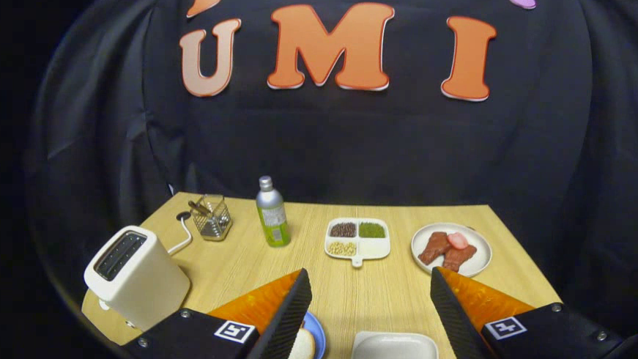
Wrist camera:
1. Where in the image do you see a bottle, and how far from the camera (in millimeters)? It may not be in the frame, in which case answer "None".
column 272, row 214, 524 millimetres
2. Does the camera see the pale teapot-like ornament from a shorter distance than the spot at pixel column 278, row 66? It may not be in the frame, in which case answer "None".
None
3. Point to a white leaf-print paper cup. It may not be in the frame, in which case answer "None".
None
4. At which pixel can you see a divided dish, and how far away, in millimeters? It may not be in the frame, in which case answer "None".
column 357, row 241, 562 millimetres
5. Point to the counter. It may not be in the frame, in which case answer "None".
column 393, row 305
